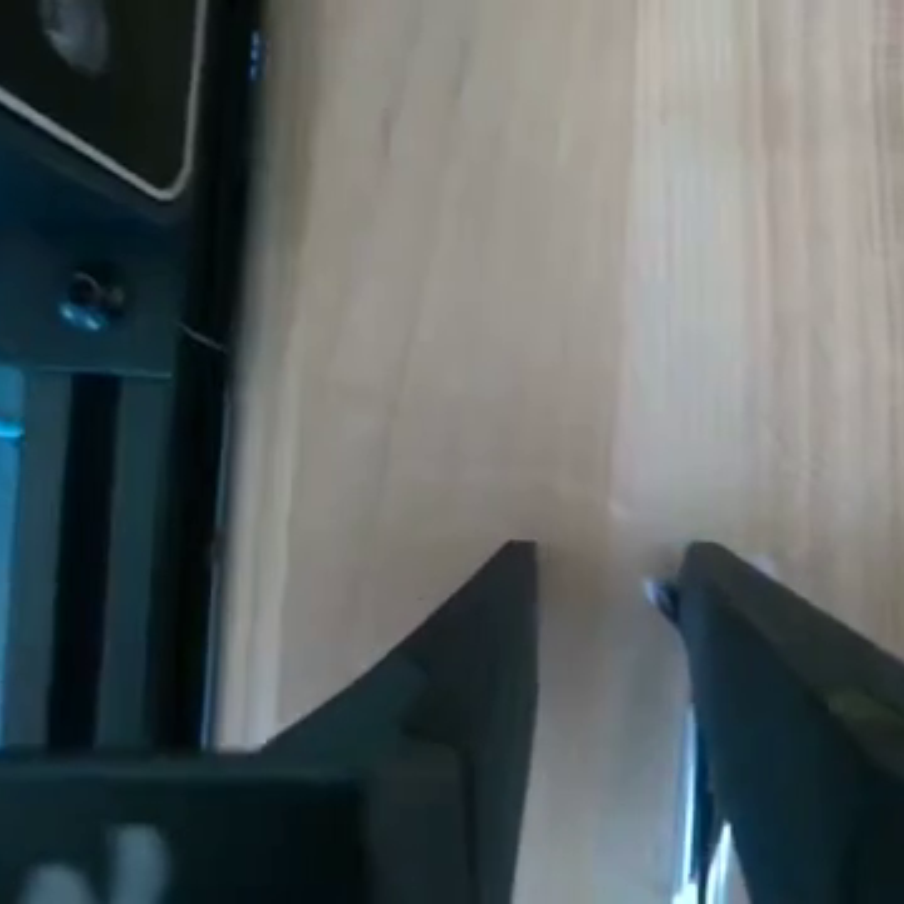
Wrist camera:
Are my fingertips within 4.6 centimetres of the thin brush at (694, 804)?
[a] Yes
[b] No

[a]

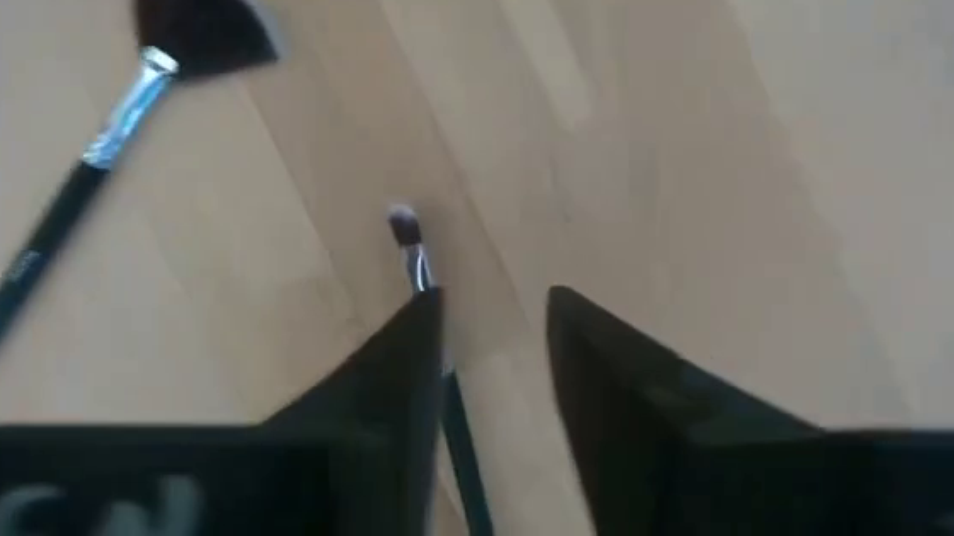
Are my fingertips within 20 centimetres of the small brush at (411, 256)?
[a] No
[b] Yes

[b]

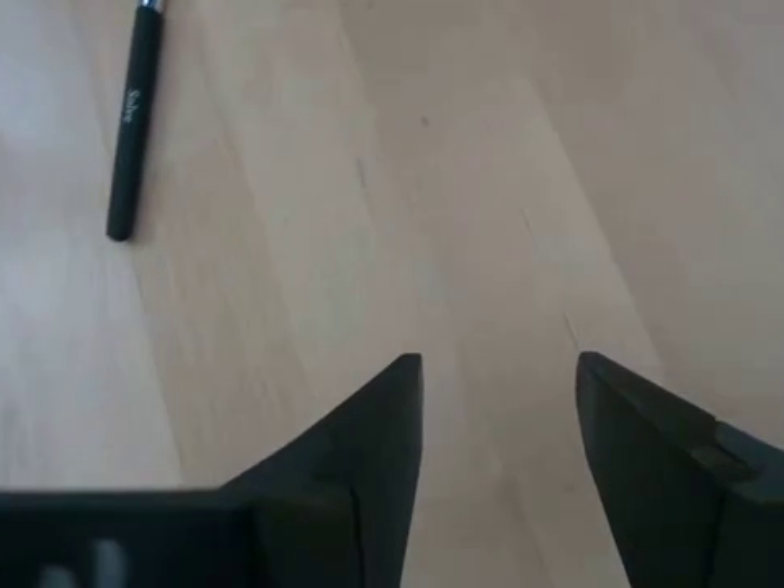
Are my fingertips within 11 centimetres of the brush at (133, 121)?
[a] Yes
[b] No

[b]

